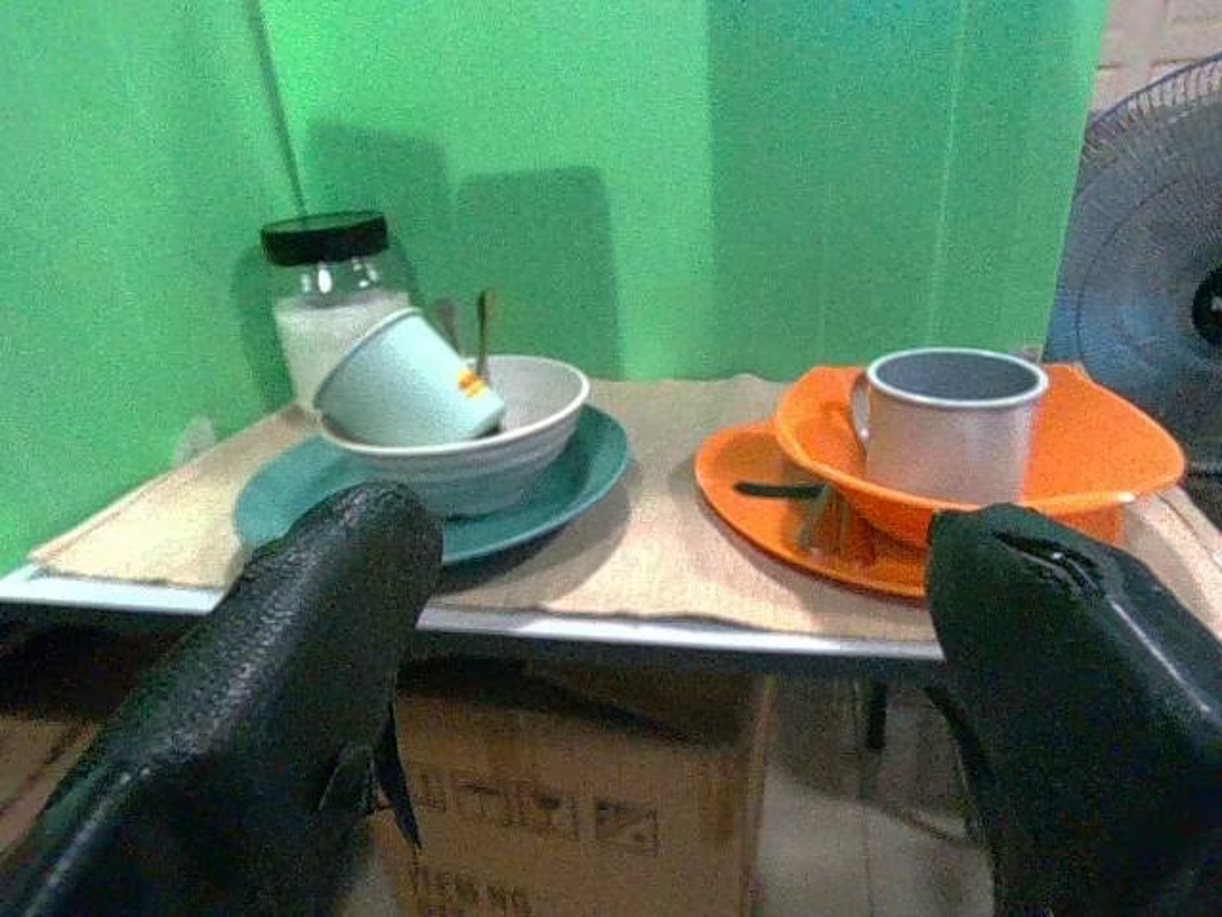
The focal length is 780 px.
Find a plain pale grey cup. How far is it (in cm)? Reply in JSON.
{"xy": [944, 415], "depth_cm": 34.9}
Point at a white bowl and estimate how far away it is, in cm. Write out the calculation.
Pixel: (472, 476)
Opposite edges: (376, 477), (585, 400)
Span in pixels = sqrt((585 - 376)^2 + (477 - 400)^2) = 223 px
True span: about 11.8 cm
Depth = focal length * true span / span in pixels = 780 * 11.8 / 223 = 41.3 cm
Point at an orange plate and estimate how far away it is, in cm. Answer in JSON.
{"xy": [1100, 453], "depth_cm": 38.1}
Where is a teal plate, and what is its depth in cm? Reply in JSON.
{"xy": [308, 472], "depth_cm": 47.3}
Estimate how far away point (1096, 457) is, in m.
0.382
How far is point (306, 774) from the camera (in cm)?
6.6
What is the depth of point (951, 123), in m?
0.520
